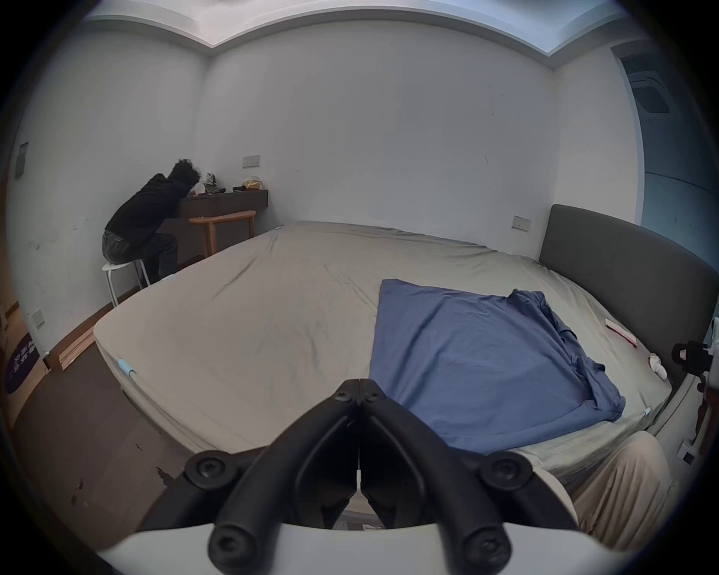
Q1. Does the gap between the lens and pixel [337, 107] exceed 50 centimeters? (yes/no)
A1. Yes

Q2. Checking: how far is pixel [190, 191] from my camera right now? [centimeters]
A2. 107.9 centimeters or so.

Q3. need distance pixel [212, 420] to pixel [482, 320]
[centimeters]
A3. roughly 59.5 centimeters

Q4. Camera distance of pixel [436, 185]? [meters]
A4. 1.313 meters, roughly.

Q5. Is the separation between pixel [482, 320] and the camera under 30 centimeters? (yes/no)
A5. No

